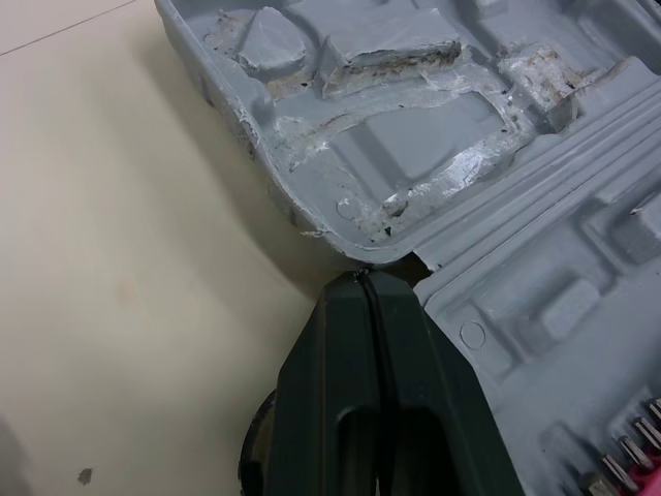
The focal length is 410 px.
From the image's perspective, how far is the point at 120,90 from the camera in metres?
0.137

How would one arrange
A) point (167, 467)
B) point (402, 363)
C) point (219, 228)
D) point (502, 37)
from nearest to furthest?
point (402, 363) < point (167, 467) < point (219, 228) < point (502, 37)

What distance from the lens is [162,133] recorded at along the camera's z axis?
5.21 inches

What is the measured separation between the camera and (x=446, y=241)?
3.97 inches

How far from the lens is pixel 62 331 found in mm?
104

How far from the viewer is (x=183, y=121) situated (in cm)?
13.5

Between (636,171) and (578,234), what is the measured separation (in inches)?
1.24

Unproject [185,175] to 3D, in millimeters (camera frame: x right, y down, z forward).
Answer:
(-45, -24, 128)

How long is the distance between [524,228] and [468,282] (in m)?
0.027

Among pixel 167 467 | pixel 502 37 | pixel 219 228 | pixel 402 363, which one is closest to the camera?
pixel 402 363

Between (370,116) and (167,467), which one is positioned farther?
(370,116)

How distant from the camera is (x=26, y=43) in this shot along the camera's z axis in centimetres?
14.0

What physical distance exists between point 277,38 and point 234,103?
0.036 metres

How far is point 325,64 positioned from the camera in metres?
0.129

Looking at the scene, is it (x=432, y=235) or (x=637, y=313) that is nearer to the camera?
(x=432, y=235)

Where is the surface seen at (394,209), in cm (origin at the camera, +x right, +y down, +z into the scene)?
(2.0, -1.3, 12.4)

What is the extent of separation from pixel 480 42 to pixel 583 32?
61 millimetres

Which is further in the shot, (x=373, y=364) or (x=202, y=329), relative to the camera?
(x=202, y=329)

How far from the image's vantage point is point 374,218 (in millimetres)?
122

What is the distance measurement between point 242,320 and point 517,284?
79 mm

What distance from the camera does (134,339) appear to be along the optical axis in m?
0.106

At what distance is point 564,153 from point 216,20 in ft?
0.408

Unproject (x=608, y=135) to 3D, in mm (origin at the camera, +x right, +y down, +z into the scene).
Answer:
(97, -40, 138)
